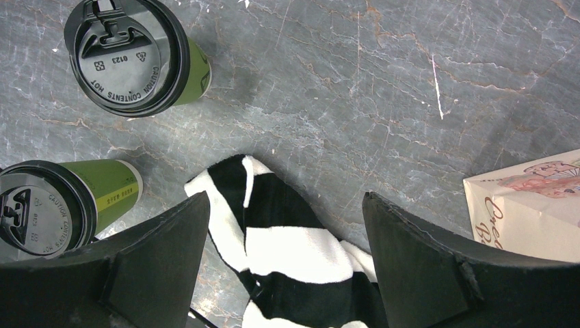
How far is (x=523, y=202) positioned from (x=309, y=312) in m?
0.226

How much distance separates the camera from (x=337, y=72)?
31.6 cm

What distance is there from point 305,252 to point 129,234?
23.4cm

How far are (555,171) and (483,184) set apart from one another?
0.063 metres

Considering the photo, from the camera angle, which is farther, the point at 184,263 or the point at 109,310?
the point at 184,263

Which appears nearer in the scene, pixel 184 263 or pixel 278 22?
pixel 184 263

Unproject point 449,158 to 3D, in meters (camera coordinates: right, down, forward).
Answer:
(0.177, -0.007, 0.325)

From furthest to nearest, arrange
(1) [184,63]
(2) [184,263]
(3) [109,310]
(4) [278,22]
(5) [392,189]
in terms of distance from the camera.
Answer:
(5) [392,189] → (4) [278,22] → (1) [184,63] → (2) [184,263] → (3) [109,310]

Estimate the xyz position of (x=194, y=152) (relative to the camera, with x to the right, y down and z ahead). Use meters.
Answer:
(-0.108, -0.015, 0.339)

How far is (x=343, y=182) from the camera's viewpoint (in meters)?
0.336

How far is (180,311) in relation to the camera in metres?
0.109

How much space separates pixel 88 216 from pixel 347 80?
0.900 feet

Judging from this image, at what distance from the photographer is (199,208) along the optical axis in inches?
5.14

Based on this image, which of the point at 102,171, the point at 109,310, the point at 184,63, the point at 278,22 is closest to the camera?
the point at 109,310

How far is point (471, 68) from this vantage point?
307mm

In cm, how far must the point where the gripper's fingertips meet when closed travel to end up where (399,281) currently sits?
6.7

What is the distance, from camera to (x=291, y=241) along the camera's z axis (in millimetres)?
305

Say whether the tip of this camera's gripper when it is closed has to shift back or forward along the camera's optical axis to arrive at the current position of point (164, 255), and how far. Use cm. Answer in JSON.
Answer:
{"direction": "back", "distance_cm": 5.5}

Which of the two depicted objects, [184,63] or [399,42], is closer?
[184,63]

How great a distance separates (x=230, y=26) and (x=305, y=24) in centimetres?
8.0

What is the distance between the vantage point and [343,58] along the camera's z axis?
313 millimetres

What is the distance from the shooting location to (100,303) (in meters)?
0.064

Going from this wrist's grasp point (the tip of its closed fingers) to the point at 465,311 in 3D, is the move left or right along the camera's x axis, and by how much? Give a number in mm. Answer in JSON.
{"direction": "right", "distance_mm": 40}

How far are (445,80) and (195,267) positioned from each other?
0.307m

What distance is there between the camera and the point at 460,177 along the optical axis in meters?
0.327

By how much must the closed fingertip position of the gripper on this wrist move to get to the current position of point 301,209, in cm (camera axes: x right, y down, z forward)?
(1.6, 3.0, 16.1)

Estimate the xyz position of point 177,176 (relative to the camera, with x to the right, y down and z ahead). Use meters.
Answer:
(-0.130, 0.014, 0.345)
